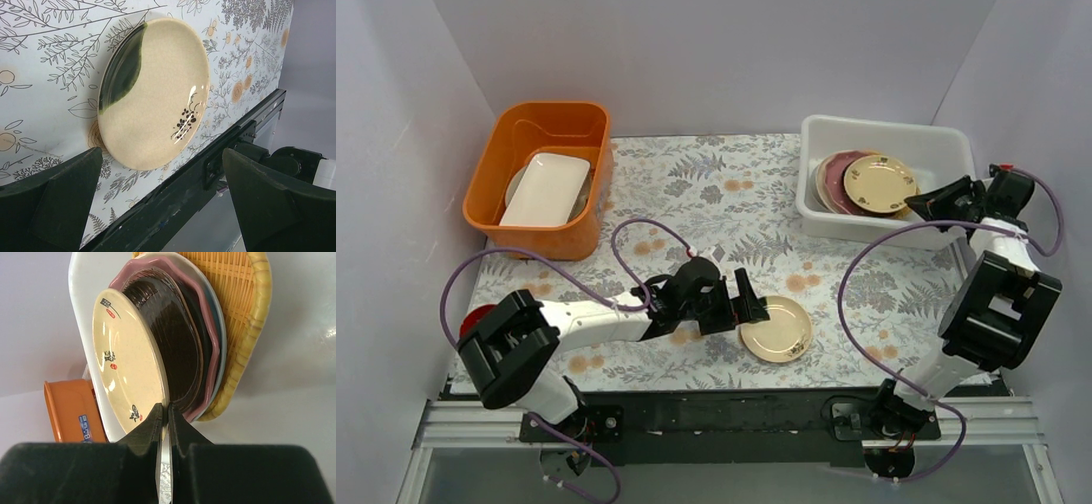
(1) The gripper must shift which way to line up with the black rail at pixel x=210, y=173, left or right? Reply in plain English.
Solution: Relative to the gripper, the black rail at pixel x=210, y=173 is on the right.
(2) What's the approach distance from the fingertips to the black rail at pixel x=210, y=173? Reply in plain English.
Solution: The forward offset of the black rail at pixel x=210, y=173 from the gripper's fingertips along the tool axis is 95 millimeters.
